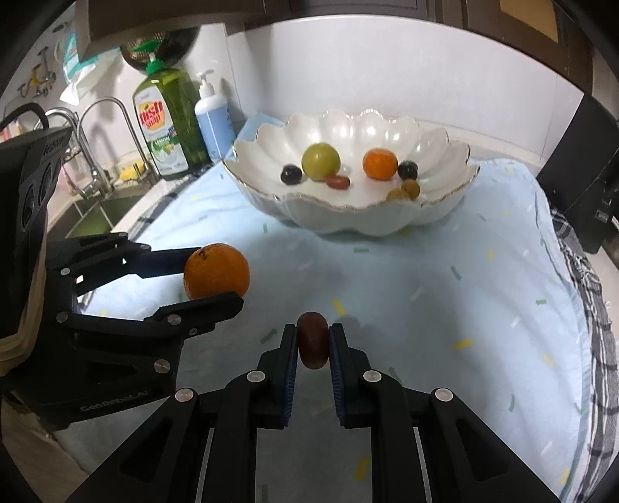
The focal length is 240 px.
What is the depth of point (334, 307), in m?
0.179
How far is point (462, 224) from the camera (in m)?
0.224
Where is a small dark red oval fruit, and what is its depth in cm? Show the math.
Location: (312, 327)
Endpoints: (311, 311), (314, 369)
Span in pixels = √((314 - 311)² + (369 - 311)²) = 58 px
Real span ≈ 3.1 cm
Distance = focal length × real span / span in pixels = 240 × 3.1 / 58 = 12.8 cm
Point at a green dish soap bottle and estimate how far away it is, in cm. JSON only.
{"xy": [166, 98], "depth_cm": 26.6}
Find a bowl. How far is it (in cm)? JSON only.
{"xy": [314, 206], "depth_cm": 16.1}
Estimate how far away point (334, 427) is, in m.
0.122
